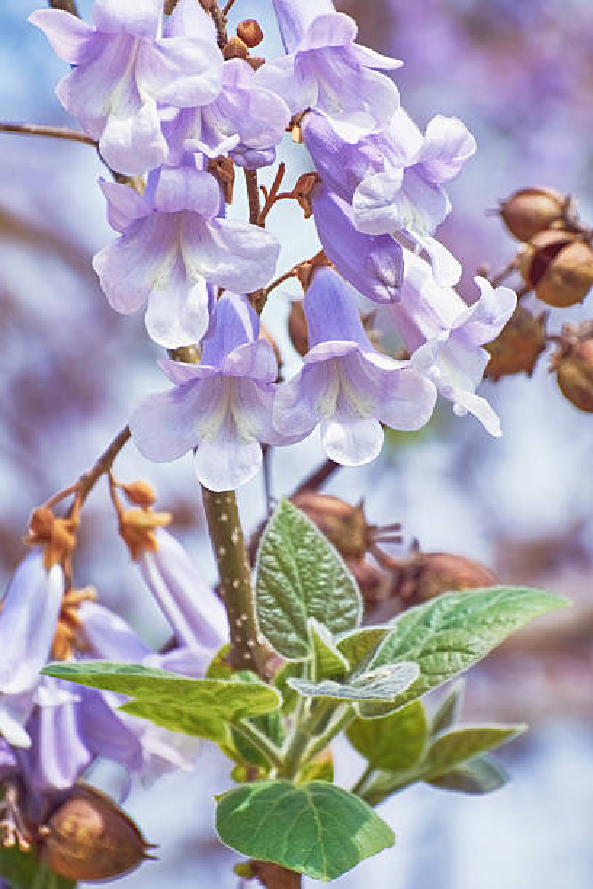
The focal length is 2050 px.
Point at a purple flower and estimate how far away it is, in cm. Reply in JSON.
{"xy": [348, 381], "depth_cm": 56.8}
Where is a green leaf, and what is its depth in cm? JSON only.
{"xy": [175, 696], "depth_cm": 57.8}
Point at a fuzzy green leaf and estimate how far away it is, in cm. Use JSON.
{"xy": [457, 634], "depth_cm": 62.3}
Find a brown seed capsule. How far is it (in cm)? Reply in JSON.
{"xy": [90, 838], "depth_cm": 65.1}
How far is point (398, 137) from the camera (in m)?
0.56
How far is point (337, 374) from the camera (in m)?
0.57
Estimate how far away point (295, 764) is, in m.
0.63
